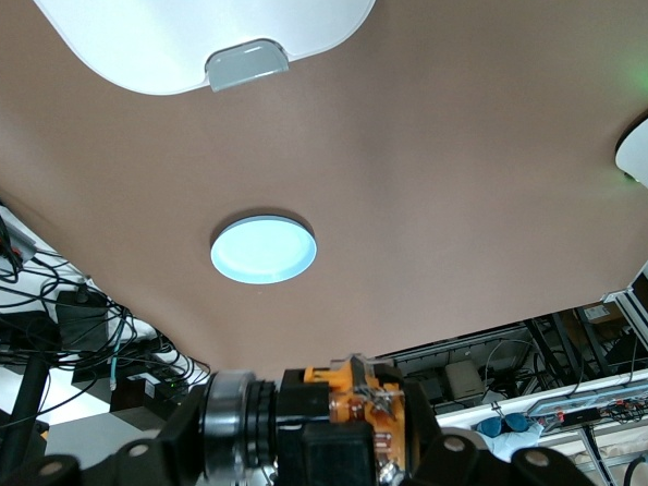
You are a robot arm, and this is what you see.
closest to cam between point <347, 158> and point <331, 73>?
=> I'd say point <331, 73>.
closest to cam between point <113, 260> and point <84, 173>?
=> I'd say point <84, 173>.
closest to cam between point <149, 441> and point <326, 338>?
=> I'd say point <149, 441>.
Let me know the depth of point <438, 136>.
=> Somewhere near 61.2 centimetres.
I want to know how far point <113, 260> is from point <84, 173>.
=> They're about 19.9 centimetres apart.
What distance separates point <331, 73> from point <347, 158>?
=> It comes to 13.9 centimetres.
